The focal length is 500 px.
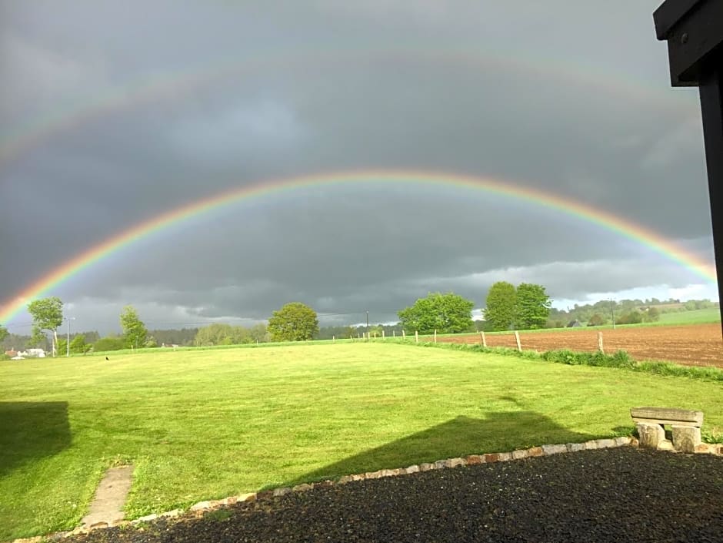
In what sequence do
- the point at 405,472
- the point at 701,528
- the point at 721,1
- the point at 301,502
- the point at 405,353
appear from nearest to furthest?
the point at 721,1, the point at 701,528, the point at 301,502, the point at 405,472, the point at 405,353

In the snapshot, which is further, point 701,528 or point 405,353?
point 405,353

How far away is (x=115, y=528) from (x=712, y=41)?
276 inches

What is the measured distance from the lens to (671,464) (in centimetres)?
736

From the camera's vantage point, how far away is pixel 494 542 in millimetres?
4879

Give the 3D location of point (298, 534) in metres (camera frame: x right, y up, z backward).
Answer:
(-0.68, -2.85, -5.40)

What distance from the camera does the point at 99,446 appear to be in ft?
34.3

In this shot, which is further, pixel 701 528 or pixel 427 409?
pixel 427 409

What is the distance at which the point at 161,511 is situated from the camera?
6.26 meters

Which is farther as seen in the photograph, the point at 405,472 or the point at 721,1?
the point at 405,472

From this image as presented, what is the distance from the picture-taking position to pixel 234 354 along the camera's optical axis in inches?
2194

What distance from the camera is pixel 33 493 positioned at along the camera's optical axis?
24.2 feet

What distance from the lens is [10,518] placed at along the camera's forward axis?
6344mm

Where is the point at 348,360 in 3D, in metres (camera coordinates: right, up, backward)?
(-1.01, -6.63, -37.25)

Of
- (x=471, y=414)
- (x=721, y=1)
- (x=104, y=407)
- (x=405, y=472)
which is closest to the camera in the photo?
(x=721, y=1)

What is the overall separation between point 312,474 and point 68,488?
12.1ft

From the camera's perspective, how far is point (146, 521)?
5.98 metres

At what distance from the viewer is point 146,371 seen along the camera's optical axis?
3344cm

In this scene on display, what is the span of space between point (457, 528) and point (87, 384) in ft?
82.1

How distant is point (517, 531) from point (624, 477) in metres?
2.63

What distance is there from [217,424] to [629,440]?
925cm

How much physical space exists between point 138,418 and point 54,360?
62.3 meters

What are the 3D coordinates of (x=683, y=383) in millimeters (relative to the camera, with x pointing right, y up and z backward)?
(10141, -3514, -15664)
